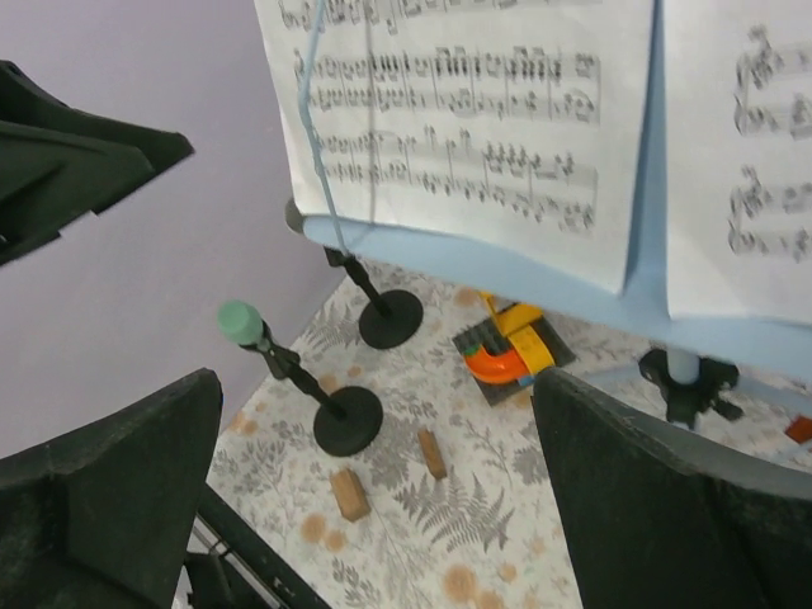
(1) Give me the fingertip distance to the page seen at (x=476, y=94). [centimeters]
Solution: The page seen at (x=476, y=94) is 14.6 cm away.
